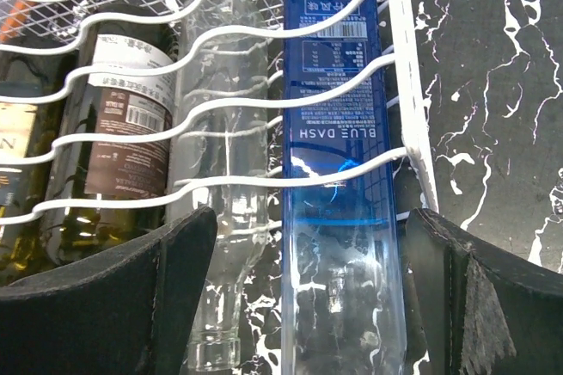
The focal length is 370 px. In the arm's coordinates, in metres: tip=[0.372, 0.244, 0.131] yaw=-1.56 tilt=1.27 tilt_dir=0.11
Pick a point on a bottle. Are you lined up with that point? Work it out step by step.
Bottle: pixel (15, 127)
Spot straight below the gripper: (343, 238)
Offset right in the picture ~ -0.253 m
Offset up in the picture ~ 0.100 m
Picture right, in the arm's axes = (cos(yaw), sin(yaw)) = (cos(-1.56), sin(-1.56)) = (0.011, -1.000)
Picture up, in the arm's axes = (-sin(yaw), cos(yaw)) = (1.000, 0.011)
Move = offset right * picture right + offset up * picture up = -0.253 * (0.011, -1.000) + 0.100 * (1.000, 0.011) = (0.097, 0.254) m
New position = tip + move = (0.372, 0.244) + (0.097, 0.254) = (0.469, 0.498) m
Length of the move = sqrt(0.097**2 + 0.254**2) = 0.272 m
Lined up (within 0.02 m)? 0.272 >= 0.02, so no
